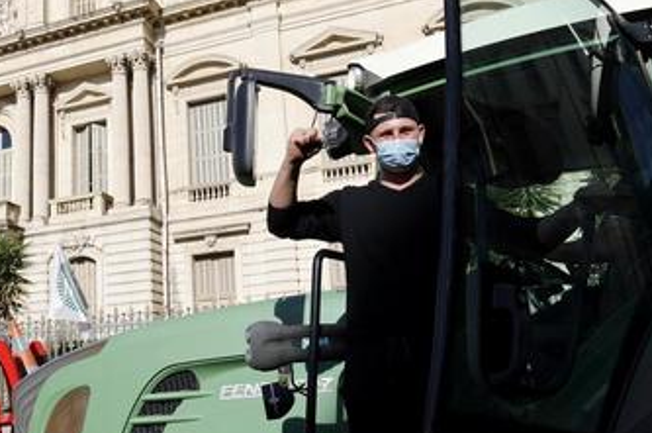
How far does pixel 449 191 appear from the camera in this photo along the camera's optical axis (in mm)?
1566

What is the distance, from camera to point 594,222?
6.03ft

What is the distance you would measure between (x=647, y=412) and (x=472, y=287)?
418 millimetres

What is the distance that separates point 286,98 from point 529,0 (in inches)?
734

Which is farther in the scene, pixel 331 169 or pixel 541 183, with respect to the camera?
pixel 331 169

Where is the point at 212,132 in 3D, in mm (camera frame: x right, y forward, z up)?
(-3604, 22663, 2661)

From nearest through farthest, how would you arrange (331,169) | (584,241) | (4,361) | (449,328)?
(449,328), (584,241), (4,361), (331,169)

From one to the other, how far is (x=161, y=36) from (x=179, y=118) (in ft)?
9.37

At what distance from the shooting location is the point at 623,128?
6.19 feet

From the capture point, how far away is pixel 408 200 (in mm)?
1924

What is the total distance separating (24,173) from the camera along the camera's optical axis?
23.2 metres

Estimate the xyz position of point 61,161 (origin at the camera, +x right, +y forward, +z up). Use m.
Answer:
(-8.92, 23.73, 1.85)

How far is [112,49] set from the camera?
22794 millimetres

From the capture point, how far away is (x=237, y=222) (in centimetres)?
2153

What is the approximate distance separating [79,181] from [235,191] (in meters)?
5.68

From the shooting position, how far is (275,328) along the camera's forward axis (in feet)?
6.63

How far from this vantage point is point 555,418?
164 centimetres

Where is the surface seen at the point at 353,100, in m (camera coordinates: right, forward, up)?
(0.08, 2.20, 0.35)

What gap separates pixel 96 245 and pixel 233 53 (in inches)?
287

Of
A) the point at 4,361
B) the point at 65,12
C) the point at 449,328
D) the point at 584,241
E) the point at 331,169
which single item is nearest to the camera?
the point at 449,328

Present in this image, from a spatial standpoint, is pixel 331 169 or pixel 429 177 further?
pixel 331 169

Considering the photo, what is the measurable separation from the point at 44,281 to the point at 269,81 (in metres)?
21.9

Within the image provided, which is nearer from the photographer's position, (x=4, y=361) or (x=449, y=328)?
(x=449, y=328)
